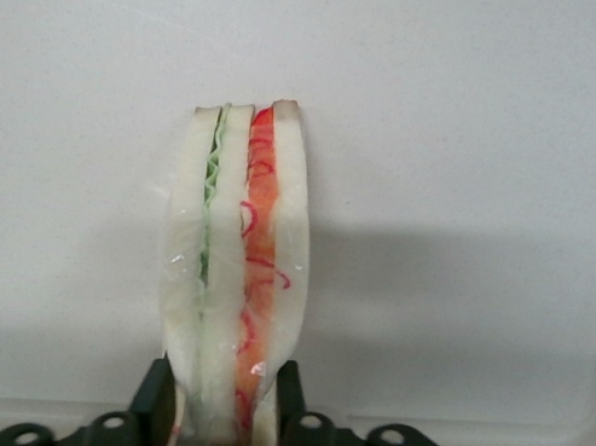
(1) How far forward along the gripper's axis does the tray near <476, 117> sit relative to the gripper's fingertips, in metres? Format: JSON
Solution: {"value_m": 0.062}
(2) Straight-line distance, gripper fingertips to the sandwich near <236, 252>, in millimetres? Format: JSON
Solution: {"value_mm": 48}
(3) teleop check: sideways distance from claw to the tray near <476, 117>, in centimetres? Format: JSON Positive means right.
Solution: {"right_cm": 10.9}
